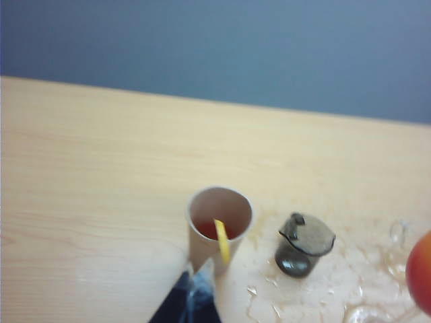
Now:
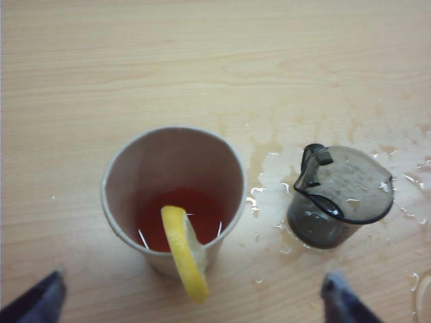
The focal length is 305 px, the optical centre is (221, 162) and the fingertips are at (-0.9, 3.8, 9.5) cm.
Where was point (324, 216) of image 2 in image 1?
[294, 251]
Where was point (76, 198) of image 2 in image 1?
[152, 220]
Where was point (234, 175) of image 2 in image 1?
[247, 216]
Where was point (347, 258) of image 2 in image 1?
[308, 286]
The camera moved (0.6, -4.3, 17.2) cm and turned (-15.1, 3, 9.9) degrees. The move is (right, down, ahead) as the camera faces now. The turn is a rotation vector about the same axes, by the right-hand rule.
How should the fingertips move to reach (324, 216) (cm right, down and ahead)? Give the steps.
Same point in image 1: (294, 251)
Lens distortion: small
Without the rotation = (294, 251) rotated by (15.1, -3, -9.9) degrees = (282, 156)
Disparity in y = 156 - 216 = -60 px
Pixels from centre = 156 - 162 = -6 px
Depth = (focal length * move down - pixels from centre * move ahead) / disparity = (305 * (-4.3) - (-6) * 17.2) / (-60) = (-1311.5 - (-103.2)) / (-60) = -1208.3 / (-60) = 20.1 cm
Right of the camera = (x - centre x) * depth / focal length = (324 - 221) * 20.1 / 305 = 6.8 cm
Down from the camera = (y - centre y) * depth / focal length = (216 - 162) * 20.1 / 305 = 3.6 cm
From the fingertips = (right, down, depth) - fingertips = (6.8, 3.6, 20.1) - (-0.9, 3.8, 9.5) = (7.7, -0.2, 10.6) cm
Between the fingers? no
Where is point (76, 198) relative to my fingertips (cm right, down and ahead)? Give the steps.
Same point in image 1: (152, 220)
Lens distortion: small
Without the rotation = (152, 220) rotated by (15.1, -3, -9.9) degrees = (141, 152)
Disparity in x = 141 - 76 = 65 px
Pixels from centre = 141 - 221 = -80 px
Depth = (focal length * move right - pixels from centre * move ahead) / disparity = (305 * 0.6 - (-80) * 17.2) / 65 = (183 - (-1376)) / 65 = 1559 / 65 = 24.0 cm
Right of the camera = (x - centre x) * depth / focal length = (76 - 221) * 24.0 / 305 = -11.4 cm
Down from the camera = (y - centre y) * depth / focal length = (198 - 162) * 24.0 / 305 = 2.8 cm
From the fingertips = (right, down, depth) - fingertips = (-11.4, 2.8, 24.0) - (-0.9, 3.8, 9.5) = (-10.5, -1.0, 14.5) cm
Between the fingers? no
